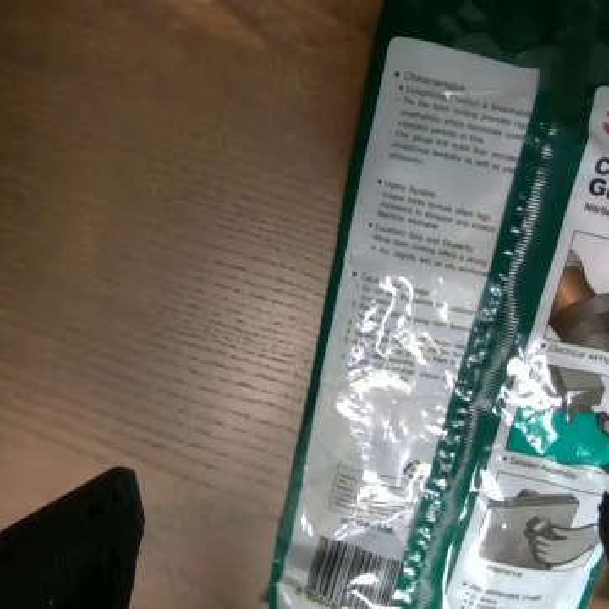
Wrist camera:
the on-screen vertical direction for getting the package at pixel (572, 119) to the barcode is down
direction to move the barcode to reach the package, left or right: right
